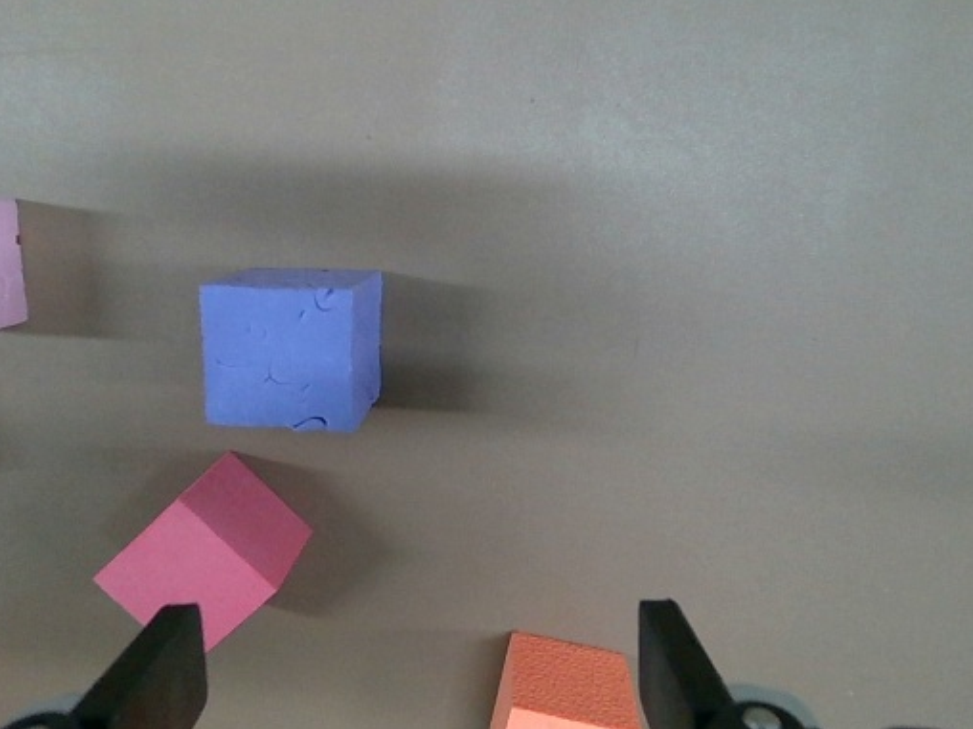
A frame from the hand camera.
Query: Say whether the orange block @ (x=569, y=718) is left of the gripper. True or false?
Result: False
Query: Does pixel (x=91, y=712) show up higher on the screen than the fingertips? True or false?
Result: False.
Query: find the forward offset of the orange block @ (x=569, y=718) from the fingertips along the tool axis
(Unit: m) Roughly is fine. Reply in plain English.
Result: The axial distance from the jaws to the orange block @ (x=569, y=718) is 0.15m.
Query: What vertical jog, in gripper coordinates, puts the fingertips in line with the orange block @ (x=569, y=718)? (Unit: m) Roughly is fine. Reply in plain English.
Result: The gripper's vertical error to the orange block @ (x=569, y=718), expressed in its own frame, is 0.13m down.
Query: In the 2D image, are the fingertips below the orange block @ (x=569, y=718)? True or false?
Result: False.
